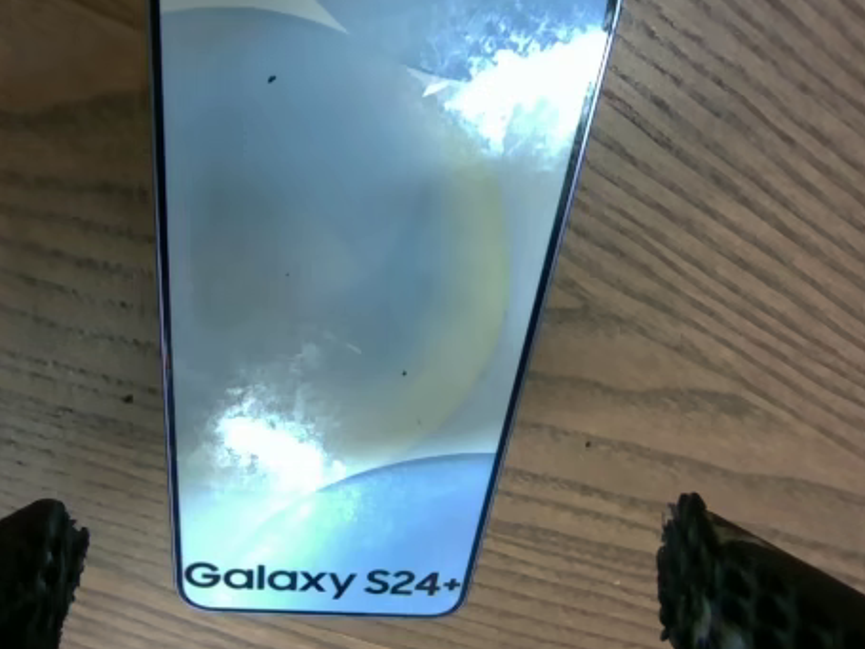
Looking down the gripper's axis, how far ahead of the tips is the phone @ (373, 98)?
A: 0.08 meters B: 0.02 meters C: 0.04 meters
Answer: C
hand lined up w/ the phone @ (373, 98) to within 0.03 meters?
A: Yes B: No
Answer: B
